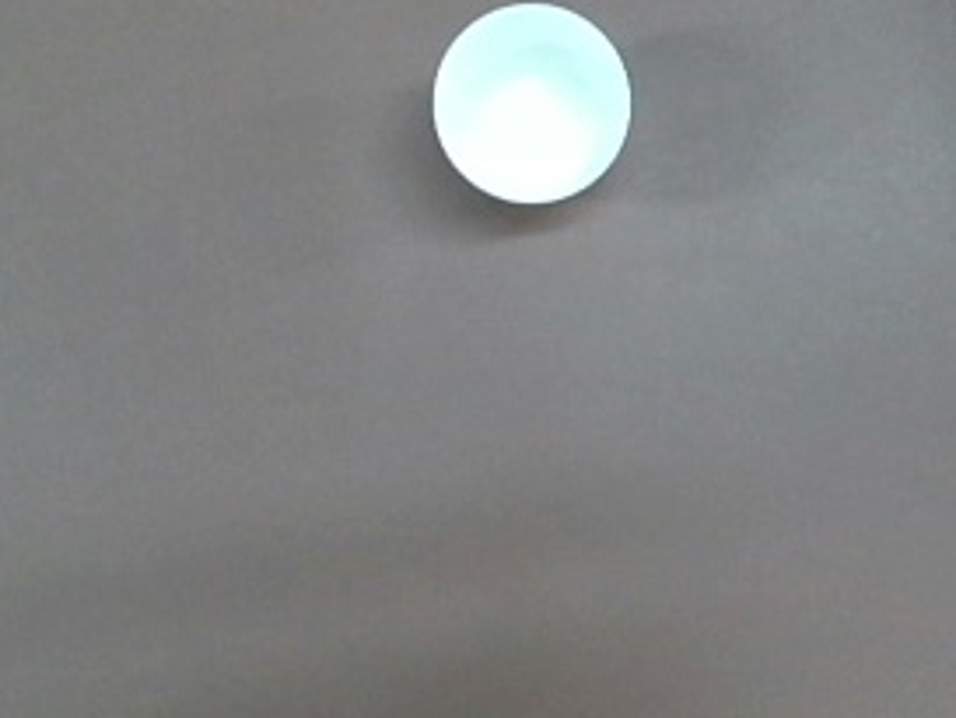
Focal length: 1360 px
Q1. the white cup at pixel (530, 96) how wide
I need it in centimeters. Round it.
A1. ~7 cm

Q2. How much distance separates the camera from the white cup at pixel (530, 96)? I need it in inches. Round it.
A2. ~21 in

